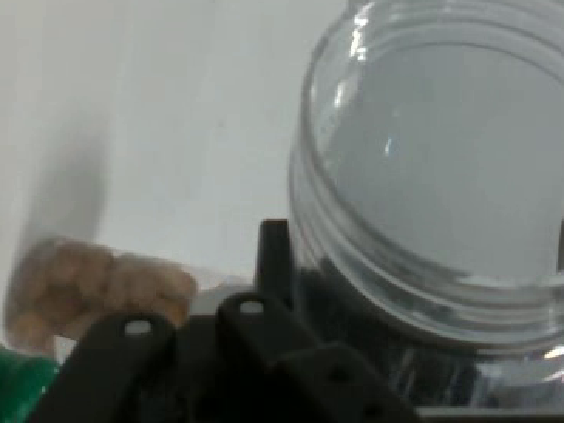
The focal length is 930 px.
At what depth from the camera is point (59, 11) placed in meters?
0.453

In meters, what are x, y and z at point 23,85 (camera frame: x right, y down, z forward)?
(-0.122, -0.060, 0.440)

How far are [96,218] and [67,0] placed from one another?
12.4 cm

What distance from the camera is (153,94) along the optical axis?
546 millimetres

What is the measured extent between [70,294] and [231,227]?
23.8 centimetres

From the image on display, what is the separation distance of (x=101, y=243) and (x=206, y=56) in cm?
14.6

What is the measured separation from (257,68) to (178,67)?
0.378ft

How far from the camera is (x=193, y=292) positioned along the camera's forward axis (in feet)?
1.432

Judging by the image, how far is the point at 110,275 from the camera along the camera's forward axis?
451 mm

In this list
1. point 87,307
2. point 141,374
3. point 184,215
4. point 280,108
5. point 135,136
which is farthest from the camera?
point 280,108

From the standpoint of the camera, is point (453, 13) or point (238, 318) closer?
point (238, 318)

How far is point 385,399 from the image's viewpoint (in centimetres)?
11.1

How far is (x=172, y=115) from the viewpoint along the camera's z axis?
22.48 inches

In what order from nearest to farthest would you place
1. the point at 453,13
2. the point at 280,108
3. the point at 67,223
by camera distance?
the point at 453,13 < the point at 67,223 < the point at 280,108

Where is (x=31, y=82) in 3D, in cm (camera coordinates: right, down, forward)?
(-11.9, -6.2, 44.4)

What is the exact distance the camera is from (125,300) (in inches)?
17.35

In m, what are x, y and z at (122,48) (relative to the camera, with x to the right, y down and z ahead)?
(-0.087, -0.089, 0.509)

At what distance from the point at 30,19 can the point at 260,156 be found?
291mm

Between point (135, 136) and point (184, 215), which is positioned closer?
point (135, 136)

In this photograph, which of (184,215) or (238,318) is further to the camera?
(184,215)

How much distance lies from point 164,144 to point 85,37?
0.108m

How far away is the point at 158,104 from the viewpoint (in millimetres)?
553

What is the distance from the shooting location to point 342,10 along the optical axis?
80.4 cm
